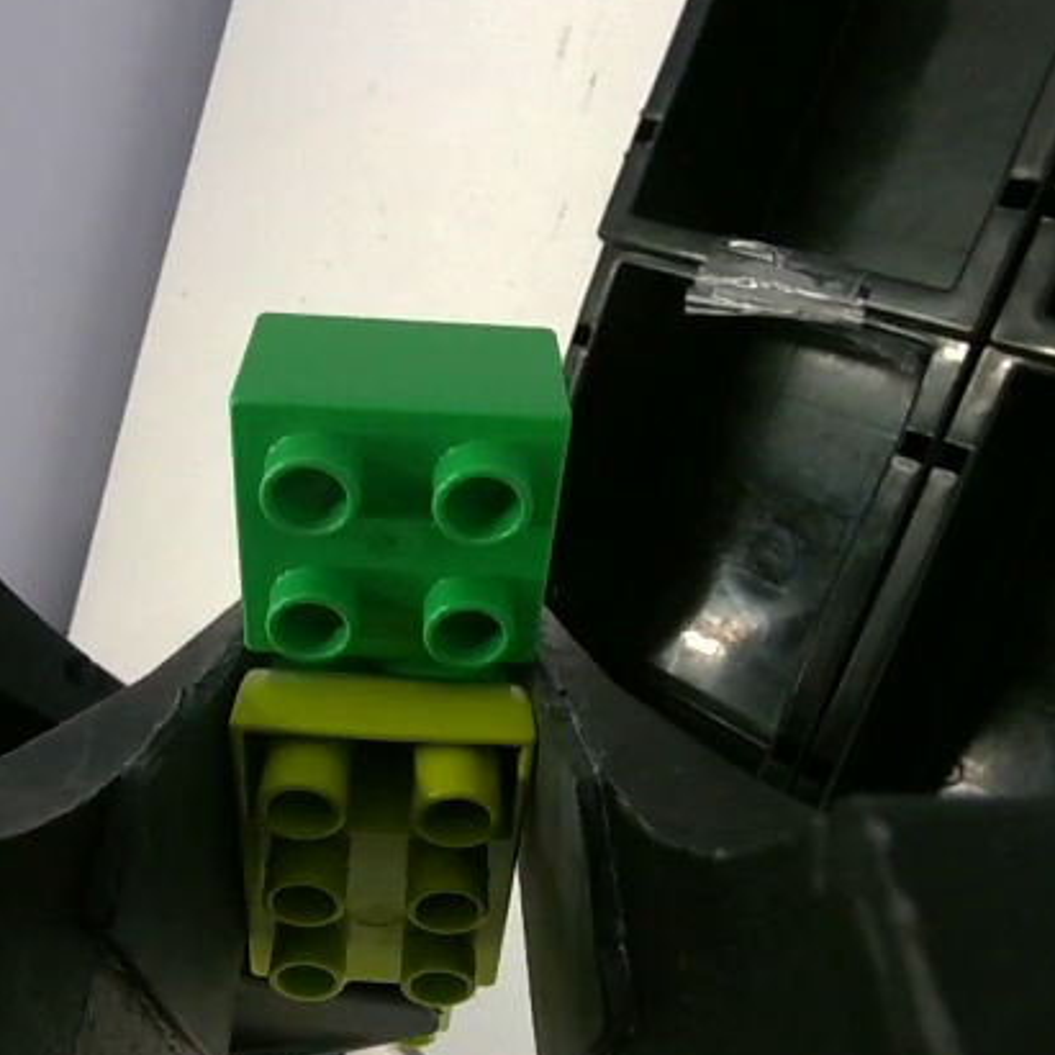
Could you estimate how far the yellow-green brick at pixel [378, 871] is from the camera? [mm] 119mm
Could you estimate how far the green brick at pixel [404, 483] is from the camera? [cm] 10.1cm
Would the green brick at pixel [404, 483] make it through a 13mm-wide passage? no
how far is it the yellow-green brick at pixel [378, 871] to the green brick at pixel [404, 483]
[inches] 1.9in
